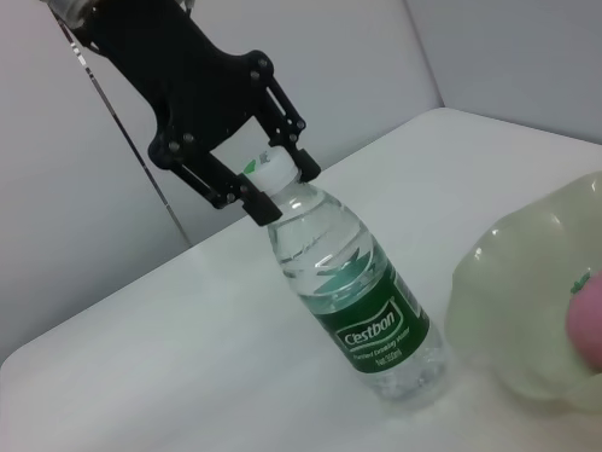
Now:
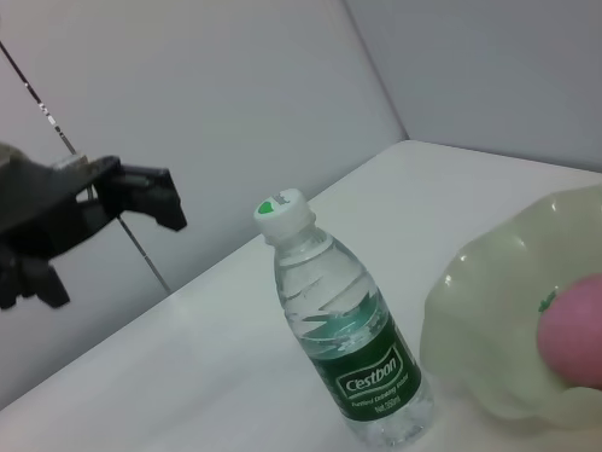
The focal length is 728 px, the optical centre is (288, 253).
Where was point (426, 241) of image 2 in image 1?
[456, 212]
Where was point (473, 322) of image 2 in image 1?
[501, 298]
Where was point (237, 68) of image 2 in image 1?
[275, 20]
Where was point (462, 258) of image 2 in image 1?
[494, 232]
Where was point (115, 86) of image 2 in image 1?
hidden
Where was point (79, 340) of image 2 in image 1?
[98, 285]
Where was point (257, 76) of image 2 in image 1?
[295, 31]
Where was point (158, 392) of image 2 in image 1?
[175, 342]
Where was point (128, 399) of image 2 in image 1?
[145, 347]
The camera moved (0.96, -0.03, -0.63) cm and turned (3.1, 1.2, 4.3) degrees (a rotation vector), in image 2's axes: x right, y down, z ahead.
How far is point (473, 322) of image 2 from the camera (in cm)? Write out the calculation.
Match in image 1: (501, 298)
Lens distortion: small
With the camera's turn undone = (501, 298) rotated by (-3.1, -1.2, -4.3) degrees = (490, 322)
Parallax in x = 490 - 473 = 17 px
Pixels from centre = 490 - 288 = 202 px
Depth = (focal length · move right - pixels from centre · move ahead) / parallax = (728 · 0.96 - 202 · (-0.63)) / 17 = (698.88 - (-127.26)) / 17 = 826.14 / 17 = 48.6 cm
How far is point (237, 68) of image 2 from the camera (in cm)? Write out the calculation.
Match in image 1: (275, 20)
Lens distortion: small
With the camera's turn undone = (275, 20) rotated by (-3.1, -1.2, -4.3) degrees = (244, 65)
Parallax in x = 244 - 237 = 7 px, too small to triangulate
Depth by eye ≈ 83.8 cm
